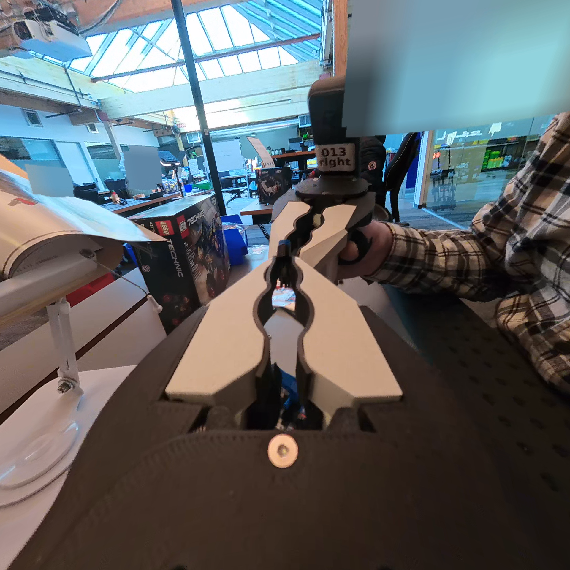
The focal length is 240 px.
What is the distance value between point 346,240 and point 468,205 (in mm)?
4741

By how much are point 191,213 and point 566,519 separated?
478mm

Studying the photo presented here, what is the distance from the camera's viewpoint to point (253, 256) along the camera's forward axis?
708mm

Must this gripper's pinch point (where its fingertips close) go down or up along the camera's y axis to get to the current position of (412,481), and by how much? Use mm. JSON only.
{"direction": "down", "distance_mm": 52}

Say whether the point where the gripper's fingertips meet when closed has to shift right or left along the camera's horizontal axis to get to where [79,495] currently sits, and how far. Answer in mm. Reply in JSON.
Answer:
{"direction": "left", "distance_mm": 40}

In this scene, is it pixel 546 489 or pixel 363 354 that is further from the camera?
pixel 546 489

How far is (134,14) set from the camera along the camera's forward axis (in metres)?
3.192

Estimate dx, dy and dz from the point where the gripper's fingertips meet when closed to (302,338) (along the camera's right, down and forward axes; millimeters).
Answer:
(6, 33, -71)

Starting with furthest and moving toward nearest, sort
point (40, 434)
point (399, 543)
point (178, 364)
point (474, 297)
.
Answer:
point (474, 297), point (40, 434), point (178, 364), point (399, 543)

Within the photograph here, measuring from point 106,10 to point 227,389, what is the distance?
537.8 centimetres

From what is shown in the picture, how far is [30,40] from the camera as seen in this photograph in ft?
9.390

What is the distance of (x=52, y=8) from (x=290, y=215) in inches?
203.41

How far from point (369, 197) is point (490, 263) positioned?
251 mm

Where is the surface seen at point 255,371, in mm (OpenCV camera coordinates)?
(-9, 25, 70)

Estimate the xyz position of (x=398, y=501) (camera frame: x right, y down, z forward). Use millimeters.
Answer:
(20, 38, 42)

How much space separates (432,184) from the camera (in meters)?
3.979

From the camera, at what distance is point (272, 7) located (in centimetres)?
430.0

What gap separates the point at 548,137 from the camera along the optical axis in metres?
0.261

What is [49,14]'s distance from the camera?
2925 millimetres

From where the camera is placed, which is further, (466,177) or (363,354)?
(466,177)

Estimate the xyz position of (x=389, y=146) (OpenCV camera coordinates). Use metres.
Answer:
(1.617, -2.129, 3.684)

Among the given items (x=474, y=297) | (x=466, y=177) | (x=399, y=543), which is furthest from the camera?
(x=466, y=177)

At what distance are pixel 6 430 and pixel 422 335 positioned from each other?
501 millimetres

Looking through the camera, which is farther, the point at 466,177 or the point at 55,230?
the point at 466,177

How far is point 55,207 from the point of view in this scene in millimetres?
220

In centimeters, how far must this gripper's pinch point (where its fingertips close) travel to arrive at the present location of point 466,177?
517.3

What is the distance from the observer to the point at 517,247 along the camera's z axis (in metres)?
0.280
